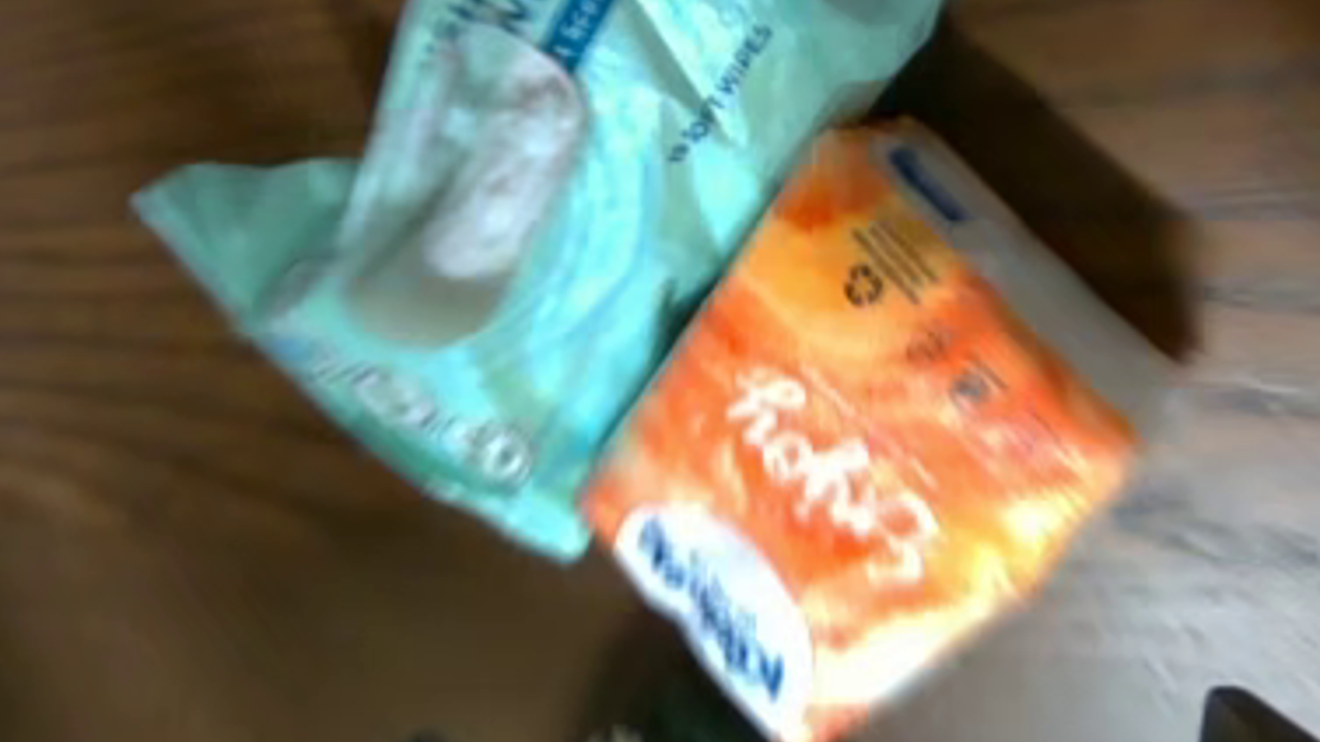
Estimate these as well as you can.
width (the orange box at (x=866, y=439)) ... 7.0 cm
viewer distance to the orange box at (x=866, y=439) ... 13.4 cm
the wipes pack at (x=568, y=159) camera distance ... 14.1 cm
